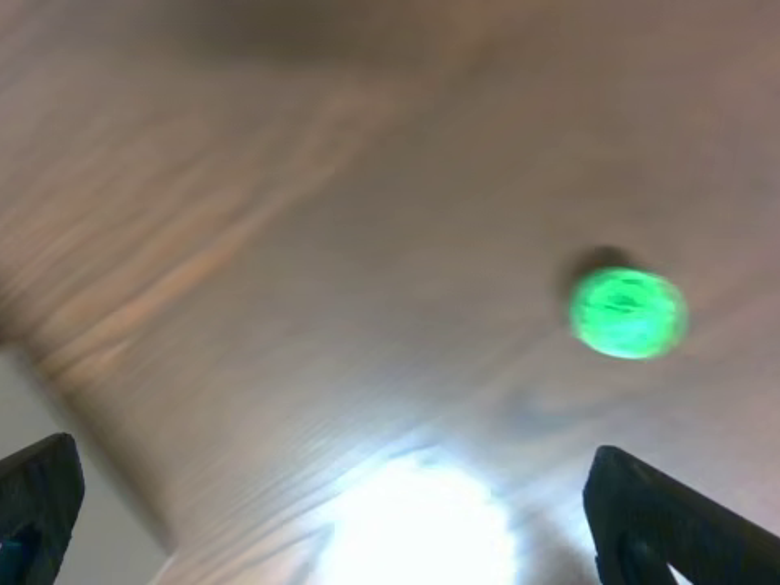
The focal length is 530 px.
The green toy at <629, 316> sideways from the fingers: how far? Best guess: 17.0 cm right.
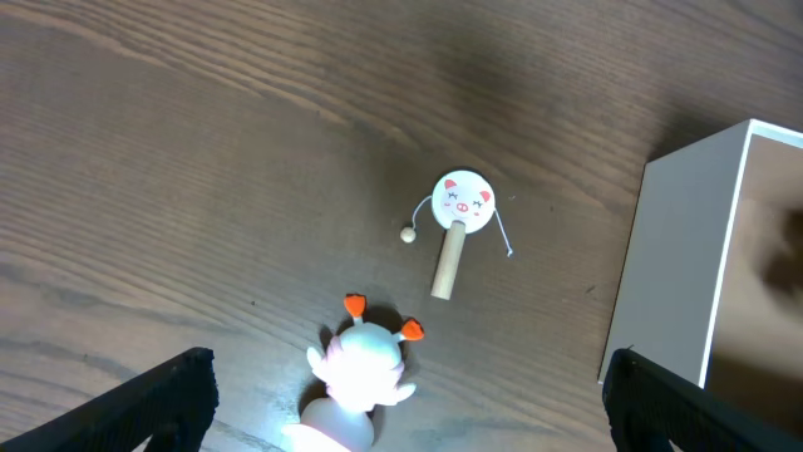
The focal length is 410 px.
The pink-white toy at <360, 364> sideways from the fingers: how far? Best guess: 2.9 cm left.
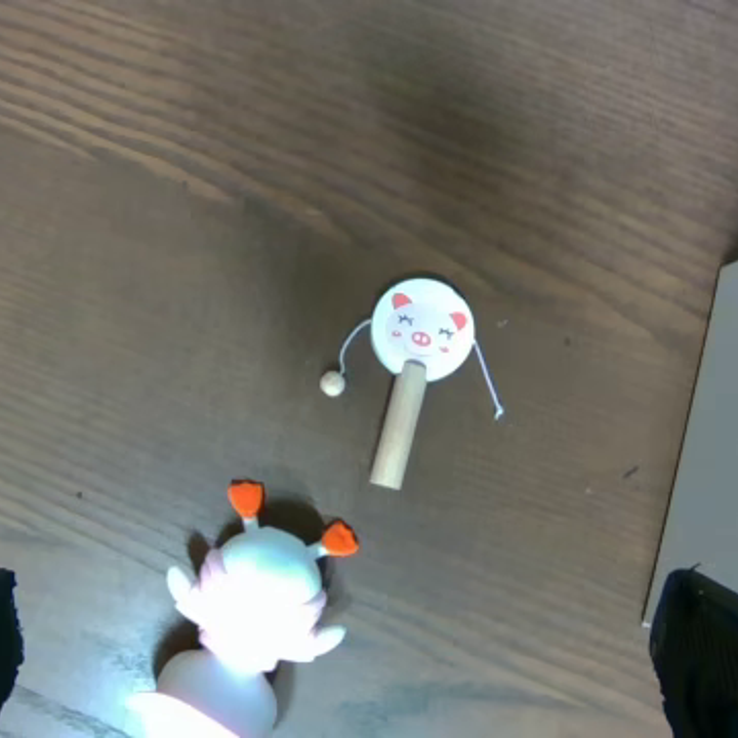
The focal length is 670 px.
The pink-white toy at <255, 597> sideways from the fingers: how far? Best guess: 2.9 cm left.
